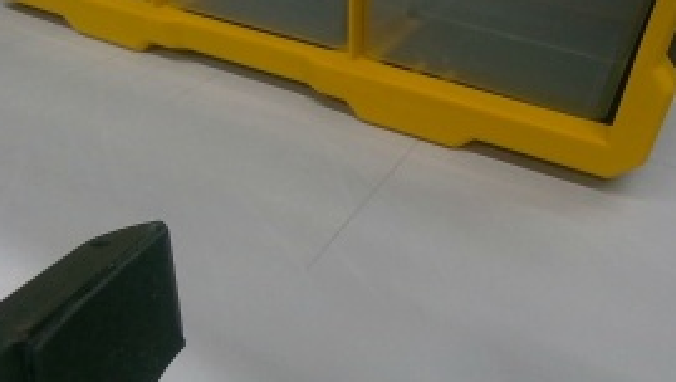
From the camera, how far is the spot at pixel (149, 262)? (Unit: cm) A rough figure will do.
8 centimeters
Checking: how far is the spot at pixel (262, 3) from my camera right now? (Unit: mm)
270 millimeters
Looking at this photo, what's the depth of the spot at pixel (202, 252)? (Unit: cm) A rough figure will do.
19 centimeters
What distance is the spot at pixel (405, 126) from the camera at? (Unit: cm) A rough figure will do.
25 centimeters
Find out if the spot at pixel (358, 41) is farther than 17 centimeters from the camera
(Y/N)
Y
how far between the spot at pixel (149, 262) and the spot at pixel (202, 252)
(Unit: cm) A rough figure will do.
12 centimeters
